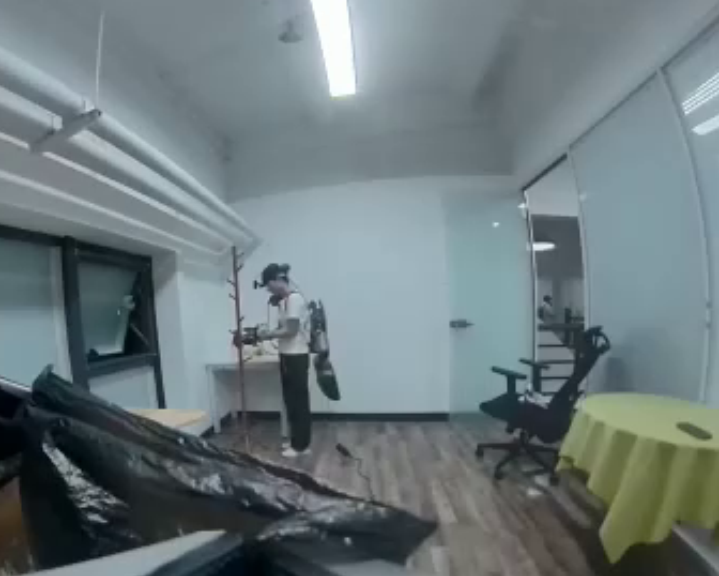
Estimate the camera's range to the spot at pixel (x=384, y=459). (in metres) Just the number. 2.469
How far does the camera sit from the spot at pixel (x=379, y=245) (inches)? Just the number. 144.4
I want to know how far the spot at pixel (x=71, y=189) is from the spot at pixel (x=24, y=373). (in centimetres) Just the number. 116.5
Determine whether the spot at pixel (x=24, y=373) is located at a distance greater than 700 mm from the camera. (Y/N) Y
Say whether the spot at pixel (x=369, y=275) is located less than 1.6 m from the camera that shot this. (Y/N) N
